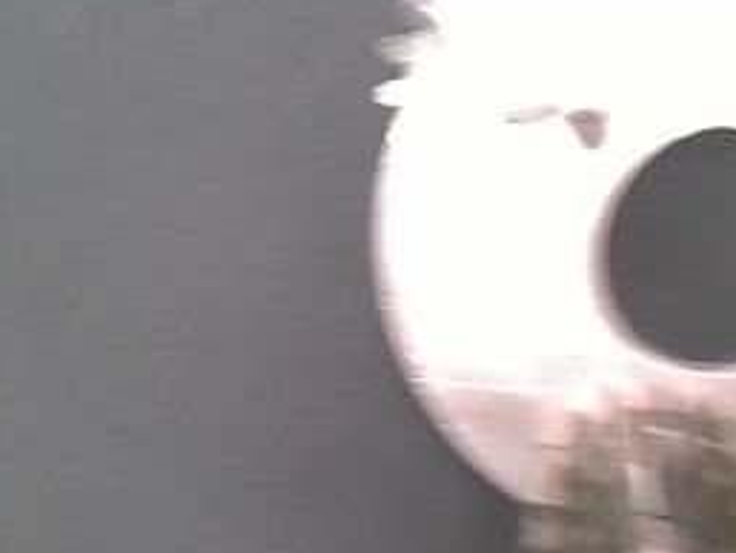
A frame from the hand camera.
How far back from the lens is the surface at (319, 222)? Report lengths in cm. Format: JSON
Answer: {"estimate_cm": 23.8}
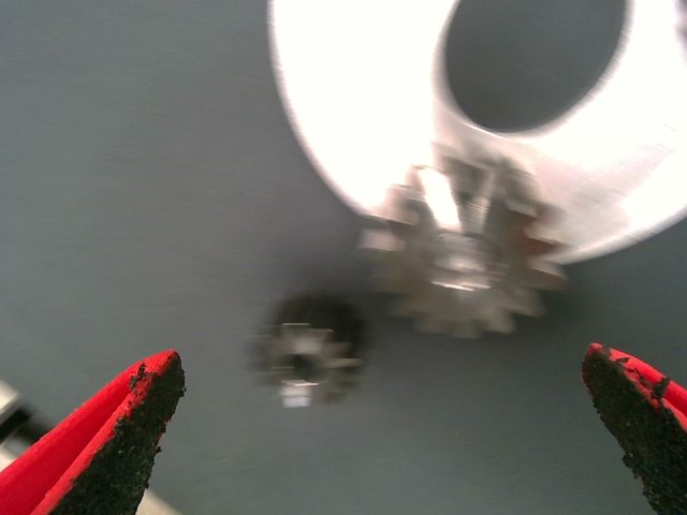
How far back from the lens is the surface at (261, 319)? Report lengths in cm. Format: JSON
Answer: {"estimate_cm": 16.8}
